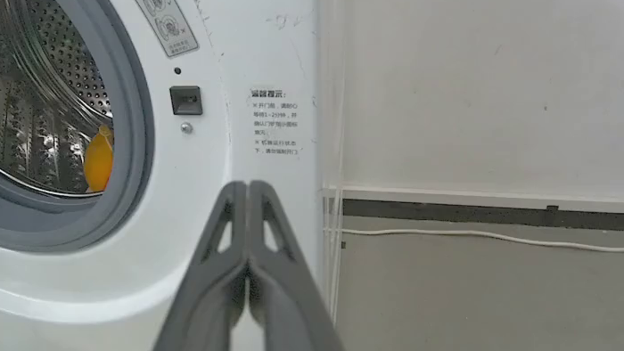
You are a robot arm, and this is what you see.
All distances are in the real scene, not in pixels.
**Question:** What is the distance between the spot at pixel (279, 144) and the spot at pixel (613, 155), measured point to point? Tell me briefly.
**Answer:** Best guess: 0.762 m.

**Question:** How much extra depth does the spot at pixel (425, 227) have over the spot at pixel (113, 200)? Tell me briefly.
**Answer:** by 0.562 m

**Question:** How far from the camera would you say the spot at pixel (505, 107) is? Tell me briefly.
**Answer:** It's roughly 0.813 m from the lens.

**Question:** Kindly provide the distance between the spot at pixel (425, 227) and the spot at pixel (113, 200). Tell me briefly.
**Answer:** About 0.689 m.

